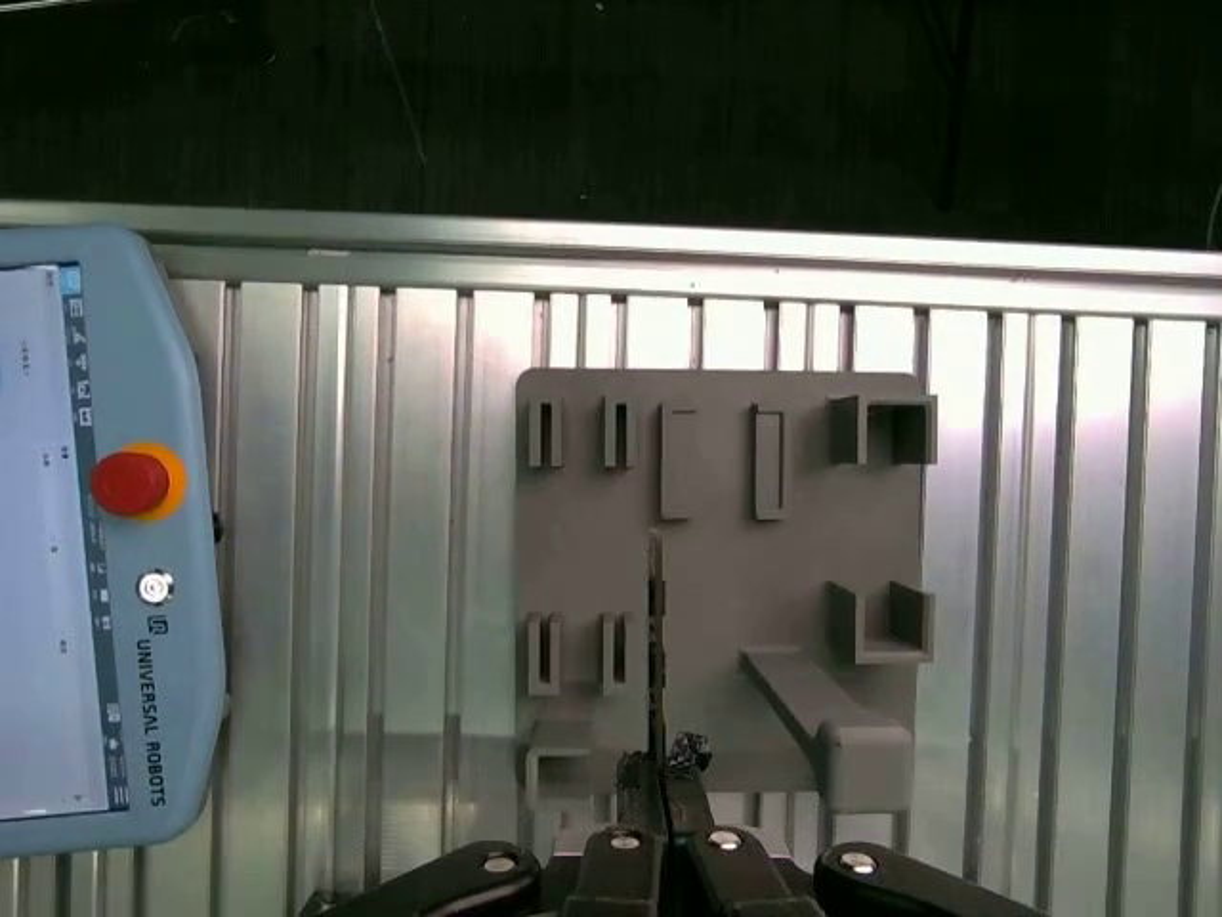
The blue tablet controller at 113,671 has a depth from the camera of 350 millimetres.
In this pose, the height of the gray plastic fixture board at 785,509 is 143 millimetres.
